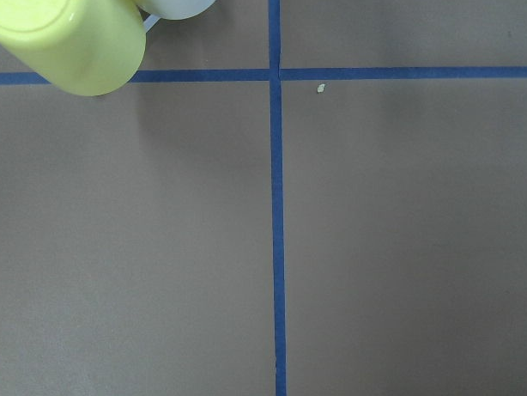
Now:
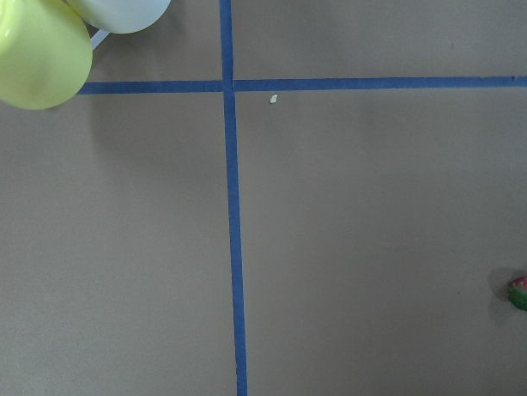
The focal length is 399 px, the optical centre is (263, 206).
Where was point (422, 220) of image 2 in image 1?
[472, 216]
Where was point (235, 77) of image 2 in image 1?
[282, 66]
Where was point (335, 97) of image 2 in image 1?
[384, 87]
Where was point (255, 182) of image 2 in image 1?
[299, 173]
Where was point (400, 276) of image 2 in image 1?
[447, 273]
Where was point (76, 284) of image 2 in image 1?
[120, 271]
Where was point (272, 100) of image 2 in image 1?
[319, 90]
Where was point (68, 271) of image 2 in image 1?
[112, 257]
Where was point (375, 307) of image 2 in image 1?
[419, 304]
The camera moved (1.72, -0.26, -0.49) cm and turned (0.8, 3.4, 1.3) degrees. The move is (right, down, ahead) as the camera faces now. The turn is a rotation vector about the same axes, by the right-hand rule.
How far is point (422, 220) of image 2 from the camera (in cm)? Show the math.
Match in image 1: (472, 216)
Lens distortion: small
Corrected for the turn = (472, 216) rotated by (-0.8, -3.4, -1.3) degrees = (443, 217)
Disparity in x = 443 - 422 = 21 px
Pixels from centre = 443 - 263 = 180 px
Depth = (focal length * move right - pixels from centre * move ahead) / disparity = (399 * 1.72 - 180 * (-0.49)) / 21 = (686.28 - (-88.2)) / 21 = 774.48 / 21 = 36.9 cm
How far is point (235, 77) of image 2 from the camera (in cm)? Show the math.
Match in image 1: (282, 66)
Lens distortion: small
Corrected for the turn = (282, 66) rotated by (-0.8, -3.4, -1.3) degrees = (255, 72)
Disparity in x = 255 - 235 = 20 px
Pixels from centre = 255 - 263 = -8 px
Depth = (focal length * move right - pixels from centre * move ahead) / disparity = (399 * 1.72 - (-8) * (-0.49)) / 20 = (686.28 - 3.92) / 20 = 682.36 / 20 = 34.1 cm
